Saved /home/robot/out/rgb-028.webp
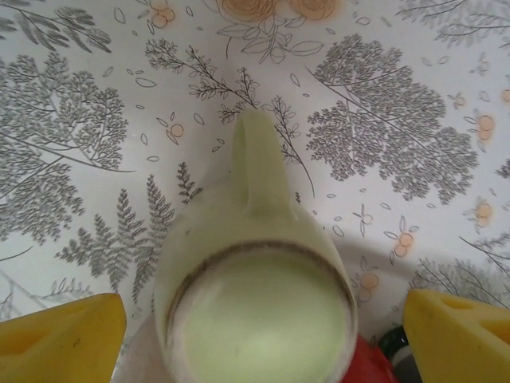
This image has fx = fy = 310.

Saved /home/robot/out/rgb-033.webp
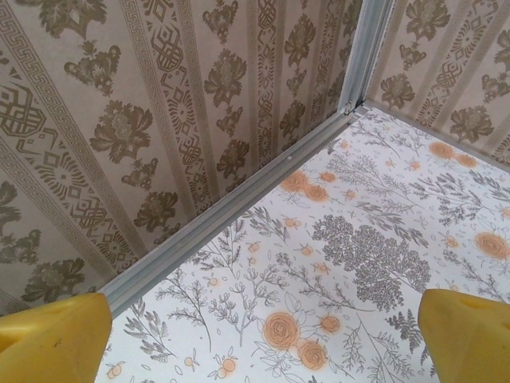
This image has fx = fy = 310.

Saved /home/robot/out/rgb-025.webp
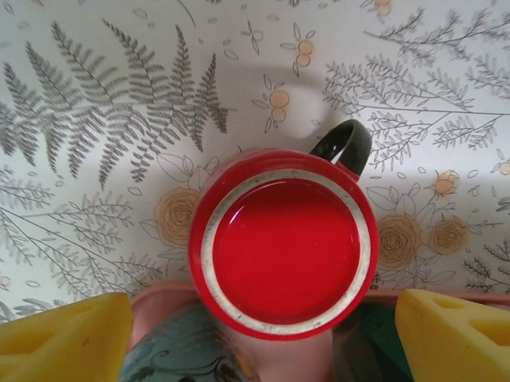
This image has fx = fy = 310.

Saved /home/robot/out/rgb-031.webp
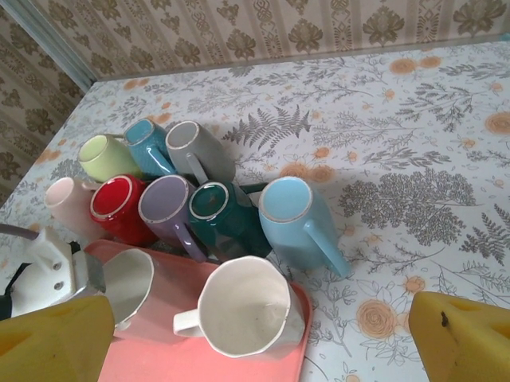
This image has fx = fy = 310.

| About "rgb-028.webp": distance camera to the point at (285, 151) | 19cm |
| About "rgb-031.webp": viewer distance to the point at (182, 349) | 37cm |
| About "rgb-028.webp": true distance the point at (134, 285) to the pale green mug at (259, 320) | 12cm |
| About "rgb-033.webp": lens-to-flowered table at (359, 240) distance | 41cm |
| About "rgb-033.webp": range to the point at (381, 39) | 55cm |
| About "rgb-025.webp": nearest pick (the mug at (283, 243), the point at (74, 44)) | the mug at (283, 243) |
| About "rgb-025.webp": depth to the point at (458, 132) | 22cm |
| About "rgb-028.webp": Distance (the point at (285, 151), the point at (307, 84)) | 4cm |
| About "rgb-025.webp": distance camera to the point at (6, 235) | 20cm |
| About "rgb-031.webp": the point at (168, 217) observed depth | 38cm |
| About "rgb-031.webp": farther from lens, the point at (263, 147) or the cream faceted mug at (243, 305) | the point at (263, 147) |
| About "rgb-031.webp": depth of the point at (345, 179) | 43cm |
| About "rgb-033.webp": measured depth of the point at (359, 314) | 35cm |
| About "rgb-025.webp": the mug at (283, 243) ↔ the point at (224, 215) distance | 3cm |
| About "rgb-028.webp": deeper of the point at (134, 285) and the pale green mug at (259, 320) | the point at (134, 285) |
